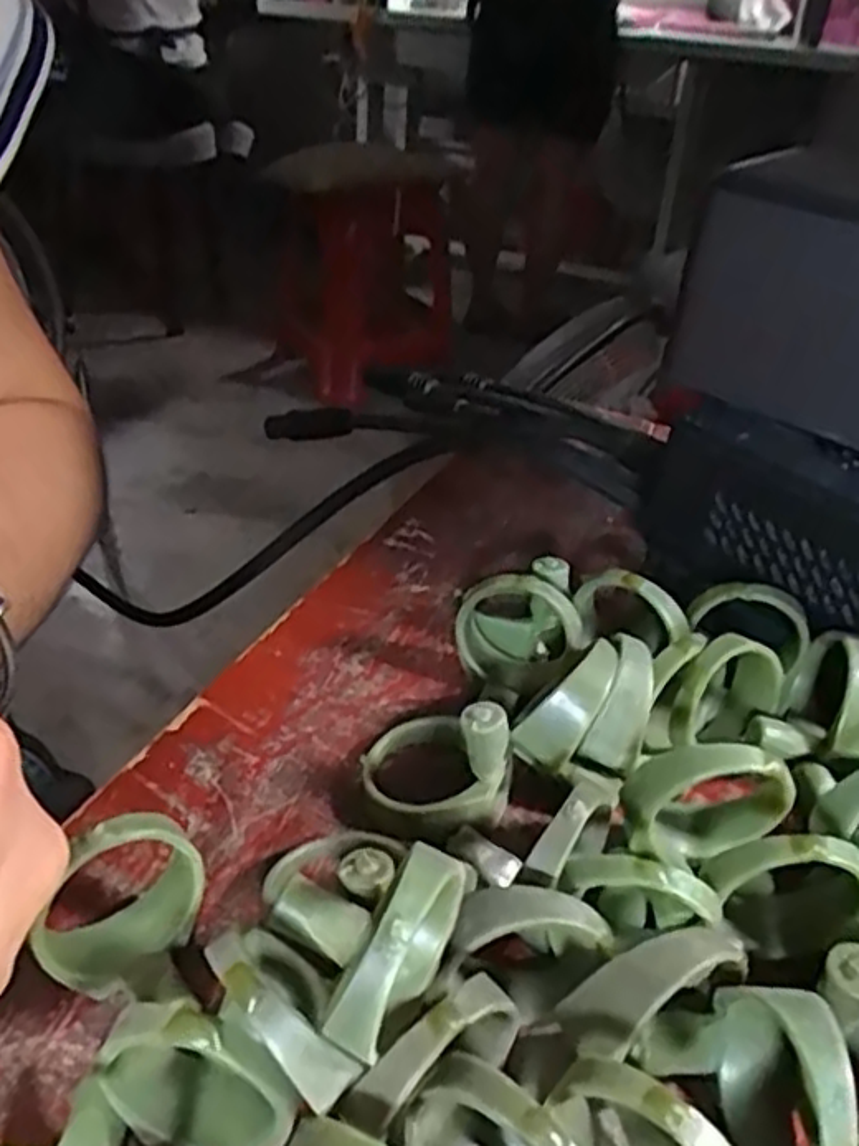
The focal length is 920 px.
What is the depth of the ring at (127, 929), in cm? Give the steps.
Edges: (163, 815), (80, 993)
True size: about 3.0 cm
Size in the image = sqrt((163 - 80)^2 + (993 - 815)^2) = 196 px
Depth = focal length * true size / size in the image = 920 * 3.0 / 196 = 14.1 cm
